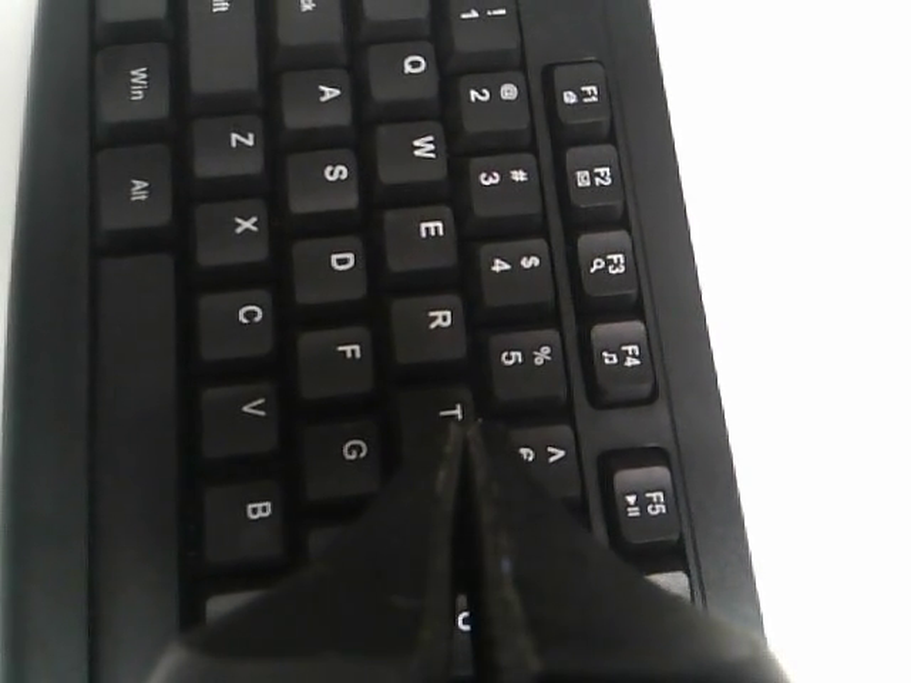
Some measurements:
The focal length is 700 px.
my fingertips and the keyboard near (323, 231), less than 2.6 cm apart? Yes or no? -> no
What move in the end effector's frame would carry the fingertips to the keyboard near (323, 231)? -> left 2.8 cm, then up 3.9 cm, then forward 4.2 cm
